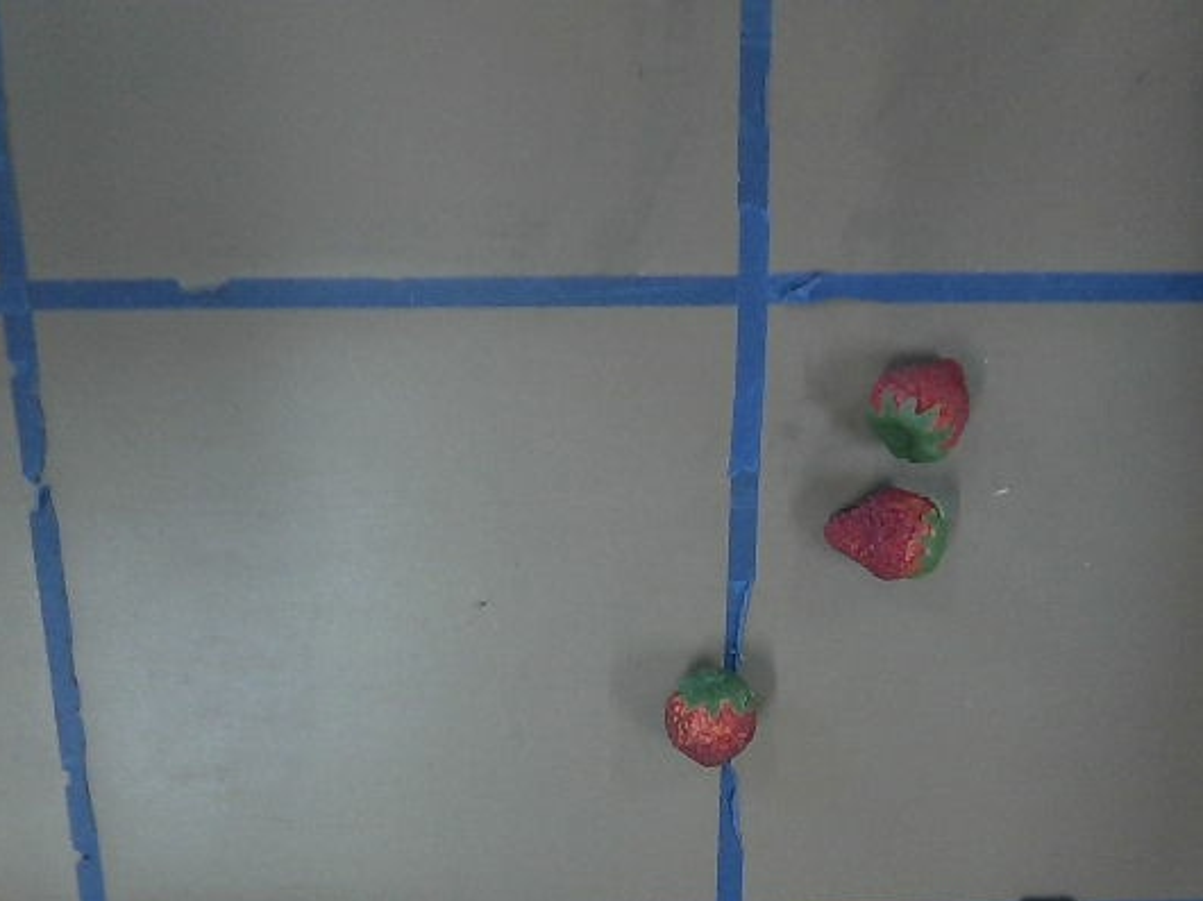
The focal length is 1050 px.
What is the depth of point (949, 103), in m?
0.34
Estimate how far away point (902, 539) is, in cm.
34.3
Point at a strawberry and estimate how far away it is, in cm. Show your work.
Position in the image: (890, 532)
Endpoints: (854, 504), (939, 561)
Span in the image = sqrt((939 - 854)**2 + (561 - 504)**2) = 102 px
True span ~ 3.3 cm
Depth = focal length * true span / span in the image = 1050 * 3.3 / 102 = 34.0 cm
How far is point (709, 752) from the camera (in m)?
0.36
